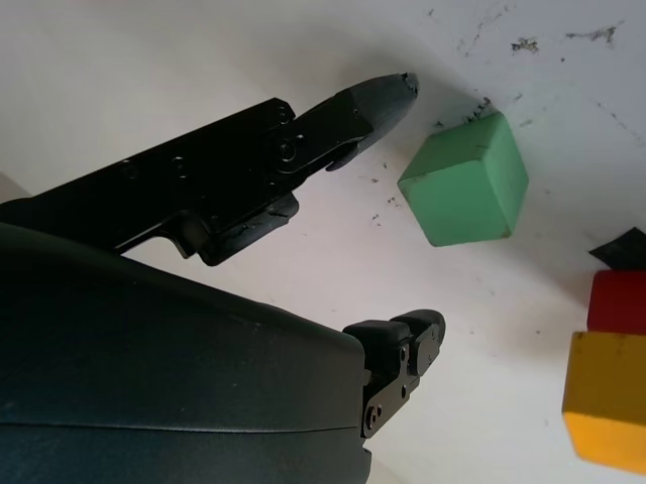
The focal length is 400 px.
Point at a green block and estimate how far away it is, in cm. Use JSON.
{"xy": [462, 186], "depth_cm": 19.4}
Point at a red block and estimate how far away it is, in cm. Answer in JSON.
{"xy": [618, 297], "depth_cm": 21.6}
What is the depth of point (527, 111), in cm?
20.3
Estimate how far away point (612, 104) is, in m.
0.18
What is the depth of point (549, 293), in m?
0.27
